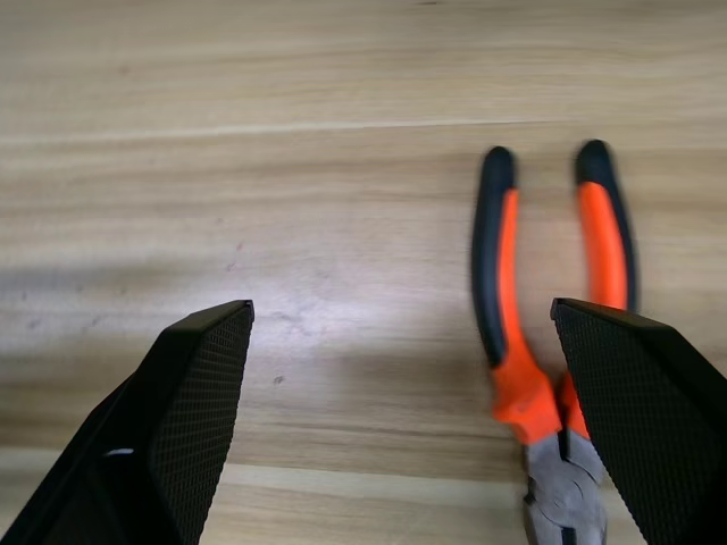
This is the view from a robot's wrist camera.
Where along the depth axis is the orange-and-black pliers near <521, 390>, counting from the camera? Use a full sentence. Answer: In this image, the depth of the orange-and-black pliers near <521, 390> is roughly 147 mm.
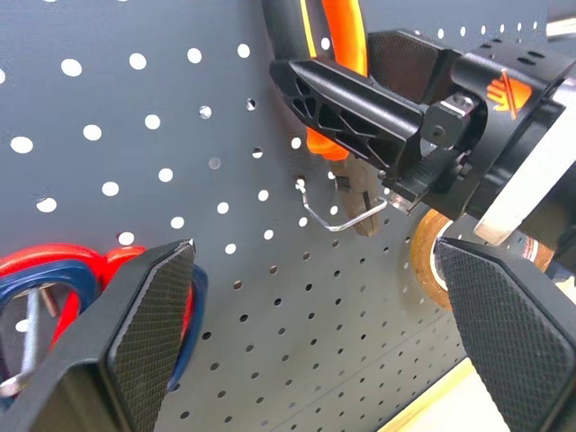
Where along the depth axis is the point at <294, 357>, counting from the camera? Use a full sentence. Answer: In this image, the depth of the point at <294, 357> is roughly 241 mm.
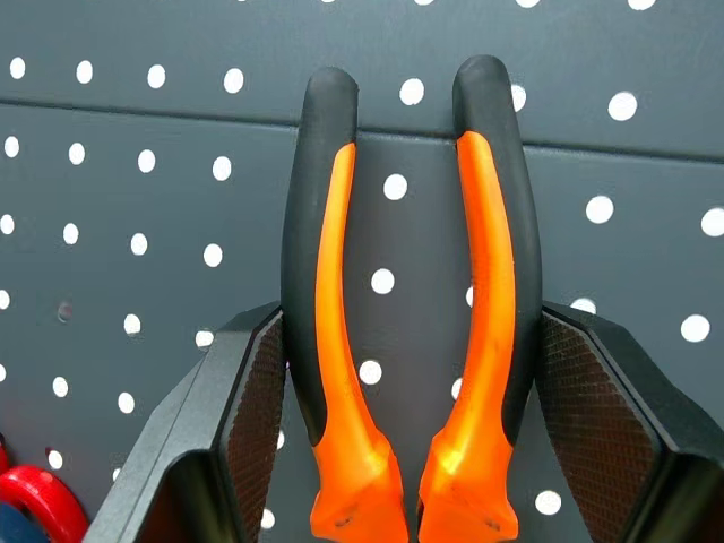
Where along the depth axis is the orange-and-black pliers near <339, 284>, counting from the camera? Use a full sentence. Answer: In this image, the depth of the orange-and-black pliers near <339, 284> is roughly 86 mm.
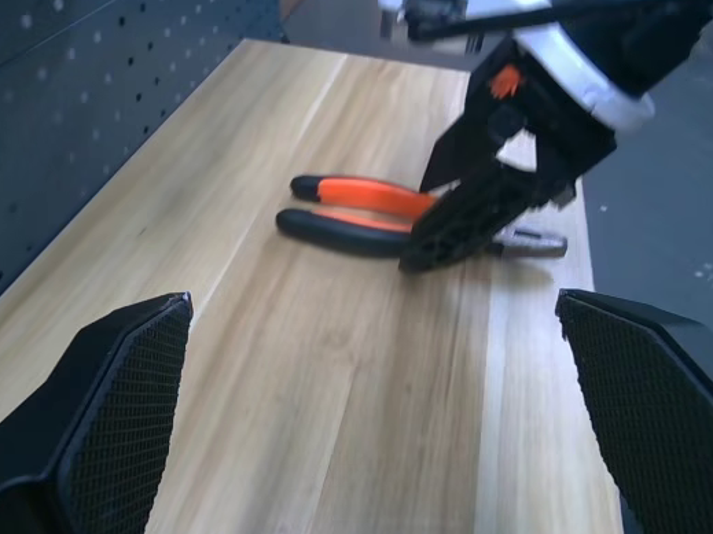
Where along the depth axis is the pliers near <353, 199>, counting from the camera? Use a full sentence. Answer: In this image, the depth of the pliers near <353, 199> is roughly 317 mm.
